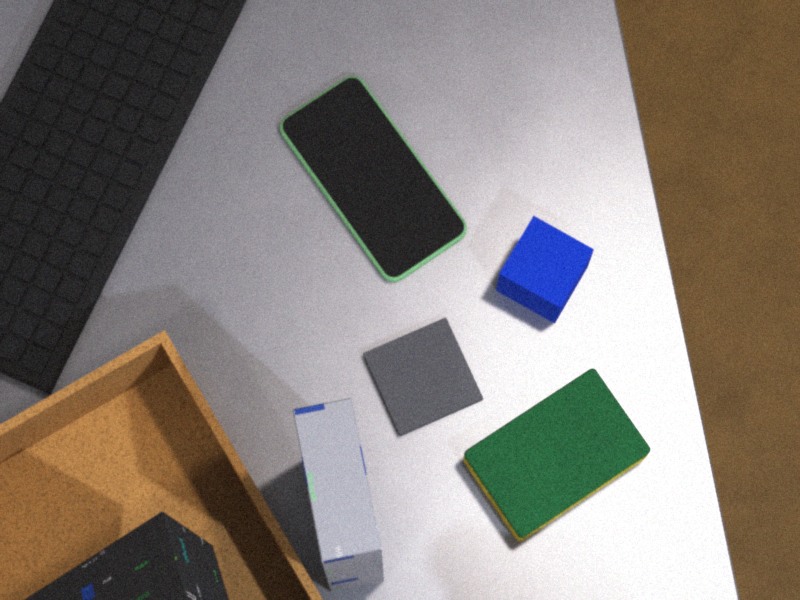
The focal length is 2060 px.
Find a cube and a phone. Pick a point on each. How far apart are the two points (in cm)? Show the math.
Cube: pixel (544, 269), depth ≈ 145.6 cm
Phone: pixel (373, 178), depth ≈ 151.5 cm
Gap in the image plane ≈ 14.0 cm
Depth gap = 151.5 − 145.6 = 5.9 cm
Distance = √(gap in the image plane² + depth gap²) = √(14.0² + 5.9²) = 15.2 cm
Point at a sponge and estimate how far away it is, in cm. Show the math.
Location: (556, 454)
Edges: (489, 498), (623, 409)
Apparent span = √((623 − 489)² + (498 − 409)²) = 161 px
Real span ≈ 11.5 cm
Distance = focal length × real span / apparent span = 2060 × 11.5 / 161 = 147.1 cm
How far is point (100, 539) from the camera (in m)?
1.457
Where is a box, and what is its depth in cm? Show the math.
Location: (339, 494)
Edges: (310, 501), (369, 489)
Apparent span = √((369 − 310)² + (501 − 489)²) = 60 px
Real span ≈ 3.7 cm
Distance = focal length × real span / apparent span = 2060 × 3.7 / 60 = 127.0 cm
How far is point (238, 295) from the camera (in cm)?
150.3
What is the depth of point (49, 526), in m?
1.459
